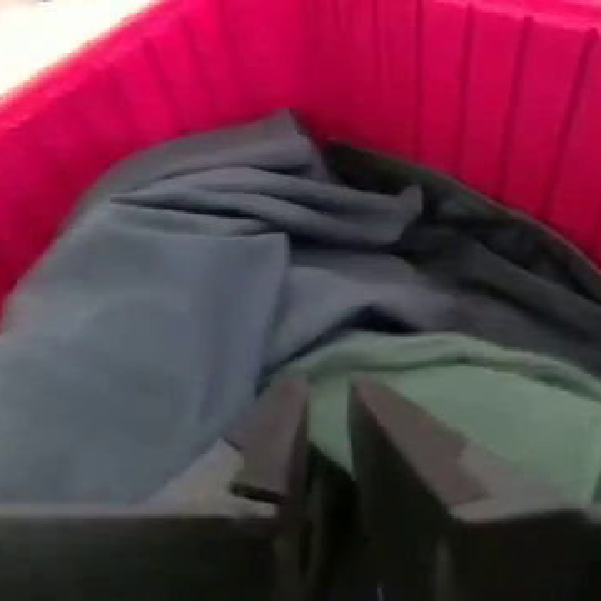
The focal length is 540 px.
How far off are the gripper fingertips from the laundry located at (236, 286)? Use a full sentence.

Measured at the fingertips, my distance to the laundry located at (236, 286) is 161 mm.

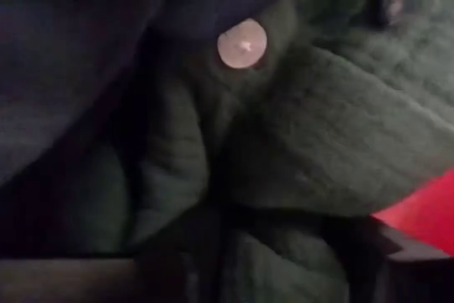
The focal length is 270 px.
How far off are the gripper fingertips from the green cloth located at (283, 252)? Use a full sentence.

Measured at the fingertips, my distance to the green cloth located at (283, 252) is 35 mm.

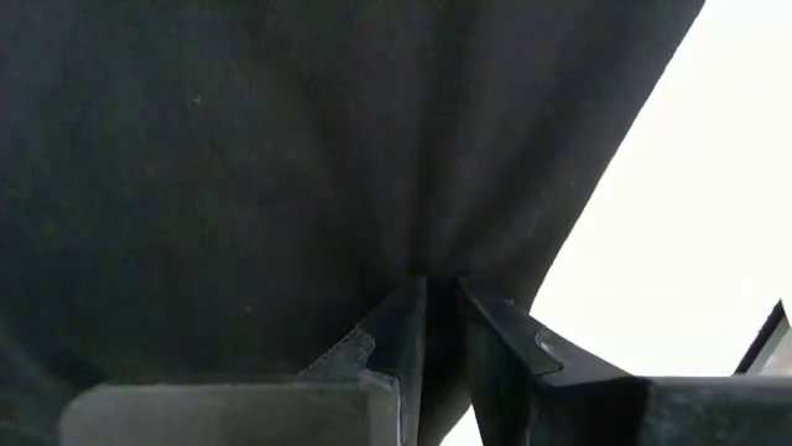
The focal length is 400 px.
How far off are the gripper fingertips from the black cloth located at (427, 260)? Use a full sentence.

Measured at the fingertips, my distance to the black cloth located at (427, 260) is 10 mm.

